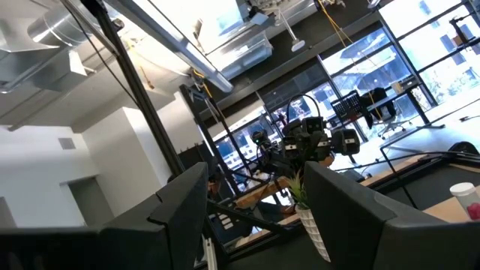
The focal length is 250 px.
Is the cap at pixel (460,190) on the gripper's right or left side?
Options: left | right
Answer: right
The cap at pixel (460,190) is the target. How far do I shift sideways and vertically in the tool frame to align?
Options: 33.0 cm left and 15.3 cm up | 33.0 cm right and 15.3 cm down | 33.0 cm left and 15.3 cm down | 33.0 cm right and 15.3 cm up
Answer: 33.0 cm right and 15.3 cm down
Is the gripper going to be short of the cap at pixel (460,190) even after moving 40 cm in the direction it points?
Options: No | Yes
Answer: No
